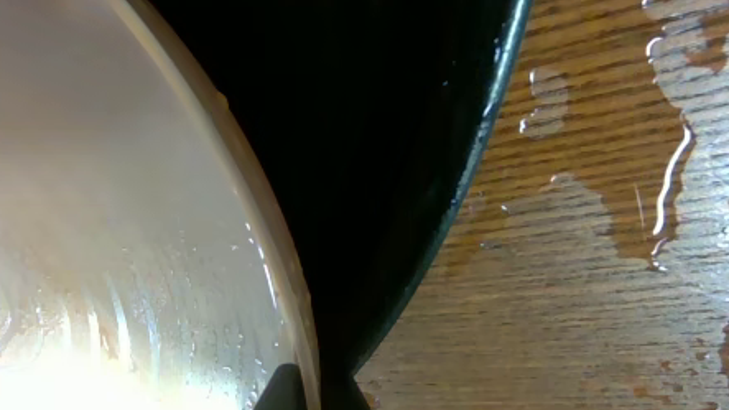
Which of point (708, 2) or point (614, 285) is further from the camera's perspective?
point (614, 285)

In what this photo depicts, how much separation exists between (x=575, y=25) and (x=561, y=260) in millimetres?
43

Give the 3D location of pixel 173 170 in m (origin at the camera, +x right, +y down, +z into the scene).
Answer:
(-0.035, -0.006, 0.094)

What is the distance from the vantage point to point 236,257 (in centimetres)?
9.8

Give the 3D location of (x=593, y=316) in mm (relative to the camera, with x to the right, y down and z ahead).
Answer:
(44, 22, 108)

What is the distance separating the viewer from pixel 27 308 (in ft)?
0.370

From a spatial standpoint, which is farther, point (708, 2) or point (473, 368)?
point (473, 368)

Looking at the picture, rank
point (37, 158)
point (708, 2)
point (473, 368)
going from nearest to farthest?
point (708, 2) → point (37, 158) → point (473, 368)

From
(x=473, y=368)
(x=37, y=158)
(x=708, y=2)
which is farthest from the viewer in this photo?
(x=473, y=368)

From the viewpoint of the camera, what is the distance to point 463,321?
11.5 cm

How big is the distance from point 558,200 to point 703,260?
0.089 ft

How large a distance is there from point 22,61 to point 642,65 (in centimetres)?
10.3

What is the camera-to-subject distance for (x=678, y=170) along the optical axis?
0.090 m

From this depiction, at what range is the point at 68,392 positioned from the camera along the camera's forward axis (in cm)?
12.1

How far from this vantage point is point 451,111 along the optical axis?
8.9cm

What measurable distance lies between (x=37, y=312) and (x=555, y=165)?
4.38 inches

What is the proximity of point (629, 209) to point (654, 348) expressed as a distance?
3.3cm

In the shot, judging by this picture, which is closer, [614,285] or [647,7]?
[647,7]

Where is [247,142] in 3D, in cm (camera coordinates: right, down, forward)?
(-2.2, -1.2, 9.7)

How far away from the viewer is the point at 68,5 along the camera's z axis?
8.5cm

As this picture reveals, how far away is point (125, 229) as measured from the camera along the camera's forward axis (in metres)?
0.101

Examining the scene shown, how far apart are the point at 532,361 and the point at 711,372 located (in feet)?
0.108

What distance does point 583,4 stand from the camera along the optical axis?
7.9cm
